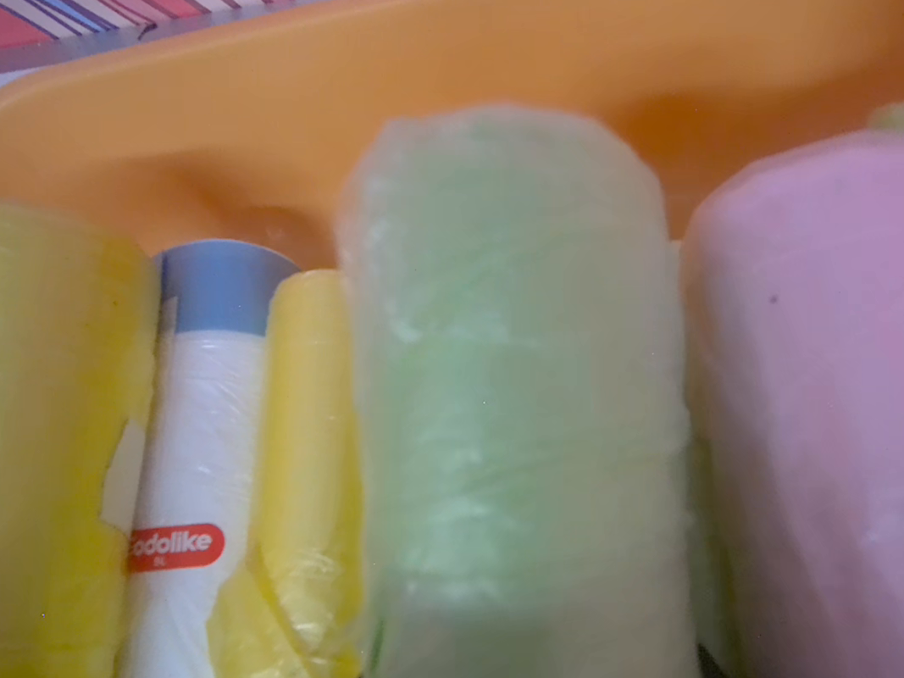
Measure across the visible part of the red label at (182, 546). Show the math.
True span: about 2.4 cm
Opposite edges: (129, 551), (224, 543)
Span in the image = sqrt((224 - 129)^2 + (551 - 543)^2) = 95 px
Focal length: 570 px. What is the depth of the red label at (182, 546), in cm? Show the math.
Distance from the camera = focal length * true span / span in the image = 570 * 2.4 / 95 = 14.4 cm
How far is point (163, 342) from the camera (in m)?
0.165
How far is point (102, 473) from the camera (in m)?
0.140
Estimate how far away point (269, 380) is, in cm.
15.5
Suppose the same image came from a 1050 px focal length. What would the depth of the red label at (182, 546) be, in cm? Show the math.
Distance from the camera = focal length * true span / span in the image = 1050 * 2.4 / 95 = 26.5 cm
